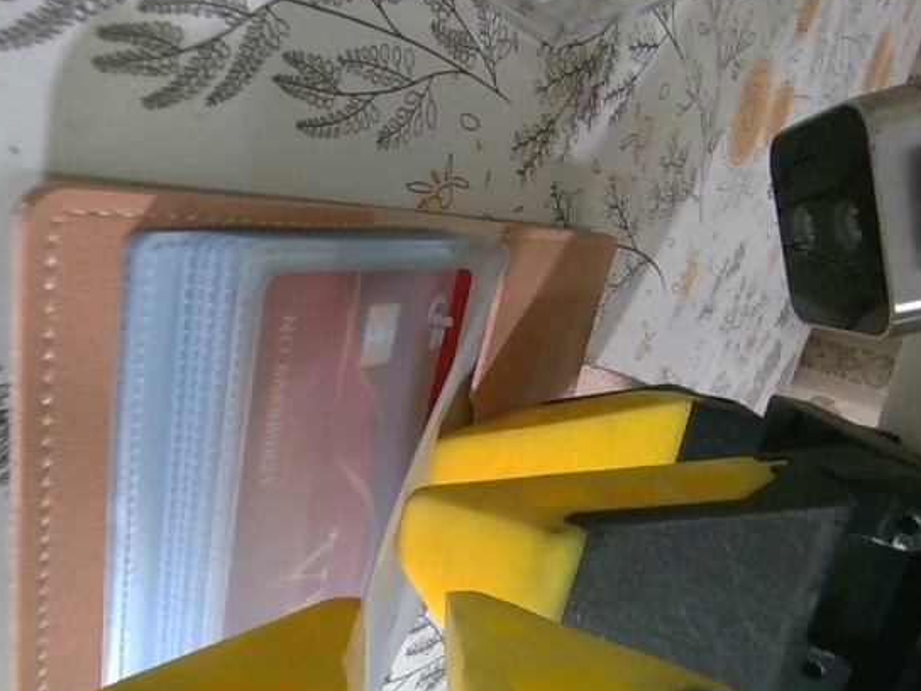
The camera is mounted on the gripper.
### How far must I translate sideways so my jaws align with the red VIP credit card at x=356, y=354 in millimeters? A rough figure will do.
left 8

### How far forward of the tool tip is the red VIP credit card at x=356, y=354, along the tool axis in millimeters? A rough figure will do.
38

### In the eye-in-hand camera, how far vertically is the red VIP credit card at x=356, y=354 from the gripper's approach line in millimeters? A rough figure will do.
up 26

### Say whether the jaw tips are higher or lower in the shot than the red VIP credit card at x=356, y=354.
lower

